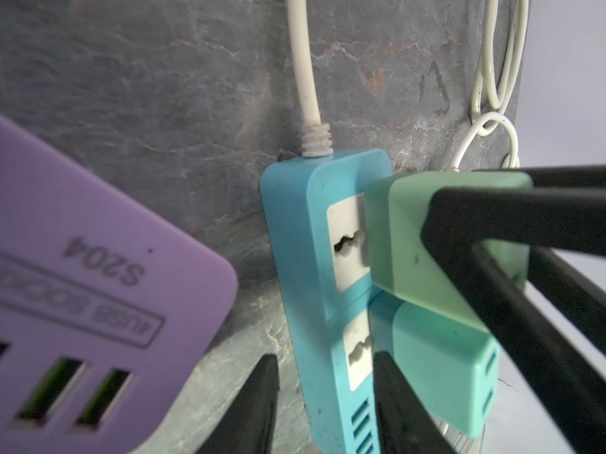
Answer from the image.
<question>The surface at column 497, row 416: less than 210mm from camera? Answer yes or no.</question>
<answer>no</answer>
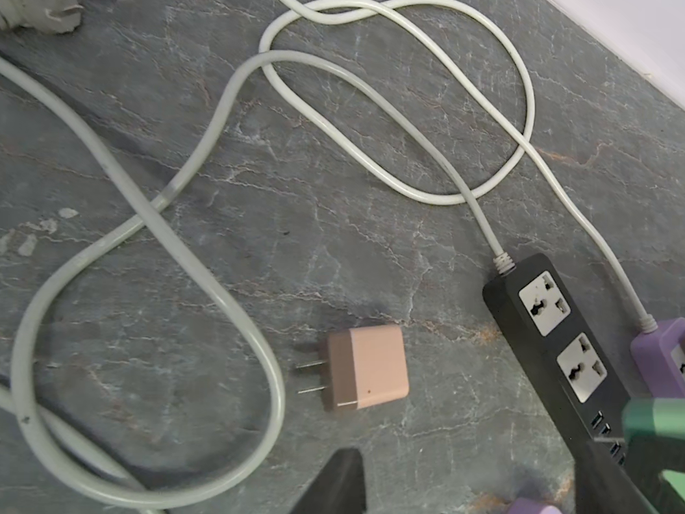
<question>The surface at column 36, row 480: less than 400mm from camera? Answer yes or no.</question>
<answer>yes</answer>
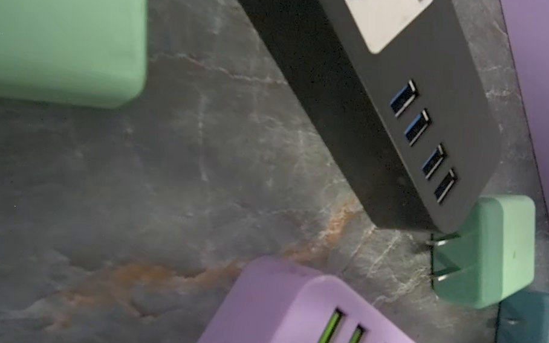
<question>The surface at column 50, row 20: less than 170mm from camera? Answer yes or no.</question>
<answer>yes</answer>
